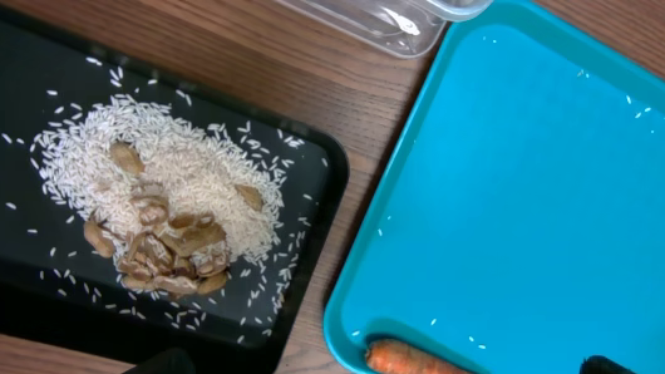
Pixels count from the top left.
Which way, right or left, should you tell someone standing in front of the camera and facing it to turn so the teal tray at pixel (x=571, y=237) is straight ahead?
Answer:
left
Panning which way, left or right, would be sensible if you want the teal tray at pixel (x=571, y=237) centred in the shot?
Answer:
right
